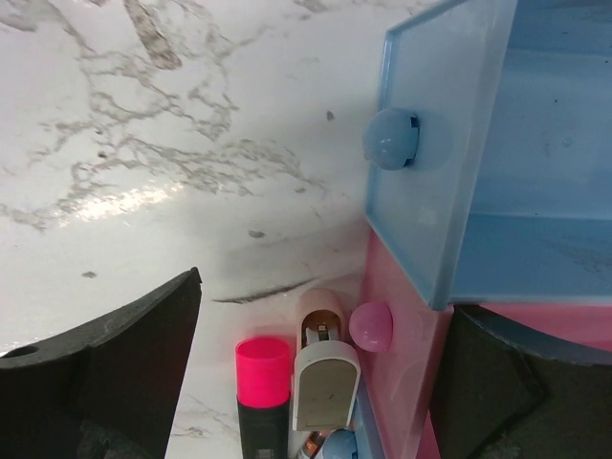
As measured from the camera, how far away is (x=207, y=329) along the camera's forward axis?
186 mm

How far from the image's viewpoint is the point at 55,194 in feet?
0.50

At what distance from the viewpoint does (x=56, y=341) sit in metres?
0.08

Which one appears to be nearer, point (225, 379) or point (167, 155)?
point (167, 155)

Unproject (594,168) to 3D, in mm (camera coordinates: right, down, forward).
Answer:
(133, -28, 170)

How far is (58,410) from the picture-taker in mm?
66

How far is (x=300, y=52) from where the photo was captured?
139 mm

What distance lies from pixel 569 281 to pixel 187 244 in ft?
0.47

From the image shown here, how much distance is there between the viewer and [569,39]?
0.14m

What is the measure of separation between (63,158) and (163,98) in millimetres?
48

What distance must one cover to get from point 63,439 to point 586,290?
13.8cm

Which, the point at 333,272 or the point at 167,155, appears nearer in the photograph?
the point at 167,155

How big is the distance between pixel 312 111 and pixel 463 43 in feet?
0.22

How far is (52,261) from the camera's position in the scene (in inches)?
6.50

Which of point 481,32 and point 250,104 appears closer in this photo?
point 481,32

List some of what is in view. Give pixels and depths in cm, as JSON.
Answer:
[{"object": "black marker", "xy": [263, 406], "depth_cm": 18.6}, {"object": "pink bin", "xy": [406, 335], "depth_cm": 12.6}, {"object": "light blue bin", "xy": [459, 163], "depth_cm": 8.9}, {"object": "beige block", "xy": [325, 382], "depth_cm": 16.0}]

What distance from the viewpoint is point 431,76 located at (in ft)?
0.35

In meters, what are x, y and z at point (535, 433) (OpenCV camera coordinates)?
(0.042, 0.037, 0.067)
